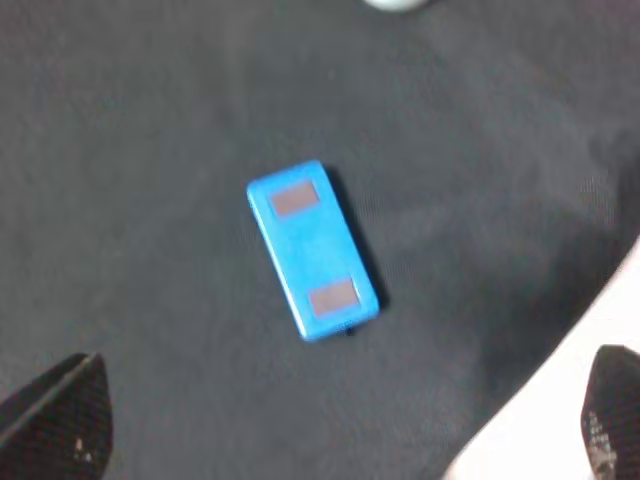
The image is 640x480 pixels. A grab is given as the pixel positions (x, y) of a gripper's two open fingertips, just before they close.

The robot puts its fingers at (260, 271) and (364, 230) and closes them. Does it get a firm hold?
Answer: Yes

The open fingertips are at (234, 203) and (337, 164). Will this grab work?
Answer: No

